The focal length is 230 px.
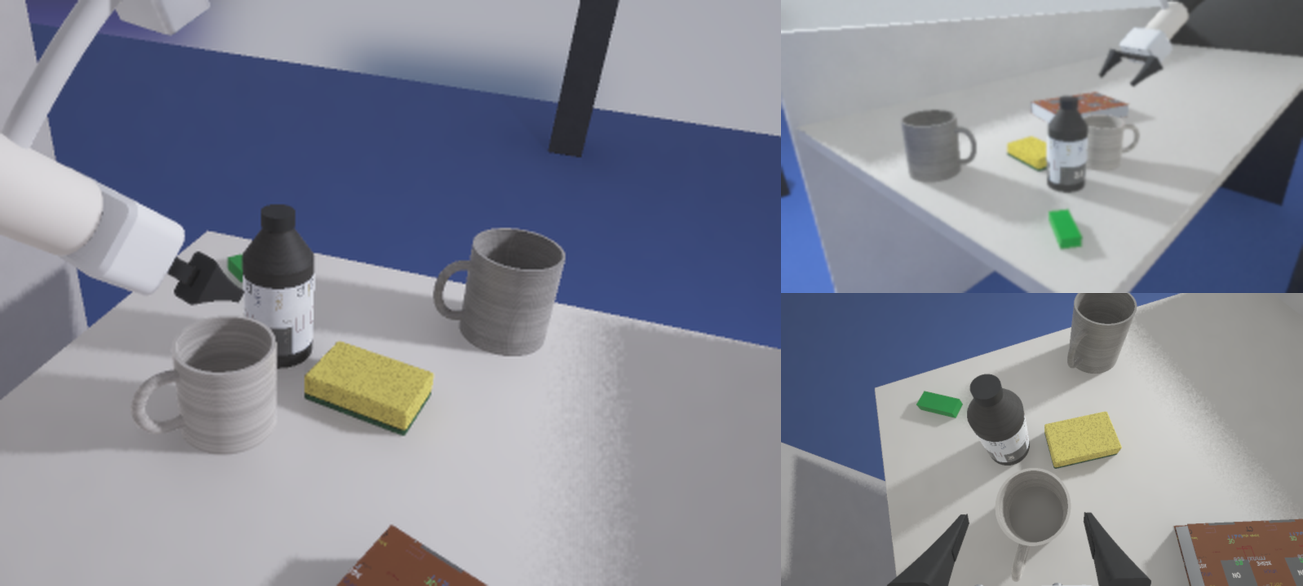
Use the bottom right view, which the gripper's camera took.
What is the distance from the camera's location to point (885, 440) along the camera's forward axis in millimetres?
357

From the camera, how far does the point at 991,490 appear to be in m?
0.320

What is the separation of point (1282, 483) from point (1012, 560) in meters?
0.387

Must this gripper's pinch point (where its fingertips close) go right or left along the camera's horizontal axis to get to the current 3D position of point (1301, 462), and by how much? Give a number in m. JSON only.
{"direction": "right", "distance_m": 0.389}

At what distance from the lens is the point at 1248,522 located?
267 millimetres

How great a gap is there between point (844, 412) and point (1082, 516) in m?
1.622

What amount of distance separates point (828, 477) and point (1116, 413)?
2.096 ft

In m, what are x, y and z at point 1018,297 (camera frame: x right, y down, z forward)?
(-0.179, -1.097, 1.741)

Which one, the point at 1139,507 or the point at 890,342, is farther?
the point at 890,342

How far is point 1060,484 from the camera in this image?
0.806 ft

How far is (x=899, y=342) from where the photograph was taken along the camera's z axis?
1.565m

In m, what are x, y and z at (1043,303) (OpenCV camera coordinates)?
(0.009, -1.024, 1.704)

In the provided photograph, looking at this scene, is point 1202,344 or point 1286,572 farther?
point 1202,344

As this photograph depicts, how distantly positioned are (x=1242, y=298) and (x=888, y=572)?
105.1 cm

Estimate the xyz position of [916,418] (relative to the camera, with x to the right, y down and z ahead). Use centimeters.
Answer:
(-20.6, -3.4, 37.2)

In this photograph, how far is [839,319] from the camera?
1.678 m

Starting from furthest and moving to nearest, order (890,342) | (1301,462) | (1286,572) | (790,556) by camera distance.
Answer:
1. (890,342)
2. (790,556)
3. (1301,462)
4. (1286,572)

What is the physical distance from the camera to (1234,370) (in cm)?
40.0

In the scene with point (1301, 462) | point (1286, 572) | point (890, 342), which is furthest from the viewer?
point (890, 342)

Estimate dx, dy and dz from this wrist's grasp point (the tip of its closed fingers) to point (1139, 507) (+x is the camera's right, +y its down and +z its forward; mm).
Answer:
(144, 37, 147)

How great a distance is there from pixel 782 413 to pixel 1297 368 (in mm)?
2206

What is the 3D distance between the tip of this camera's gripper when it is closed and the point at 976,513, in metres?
0.174

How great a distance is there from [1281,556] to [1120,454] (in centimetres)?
20.4

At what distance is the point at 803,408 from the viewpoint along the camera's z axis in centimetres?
135.3

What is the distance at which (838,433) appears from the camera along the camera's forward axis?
4.198ft

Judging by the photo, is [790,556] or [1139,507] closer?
[1139,507]

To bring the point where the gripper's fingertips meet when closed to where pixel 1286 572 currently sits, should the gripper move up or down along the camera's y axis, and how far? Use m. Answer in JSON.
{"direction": "down", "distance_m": 0.089}
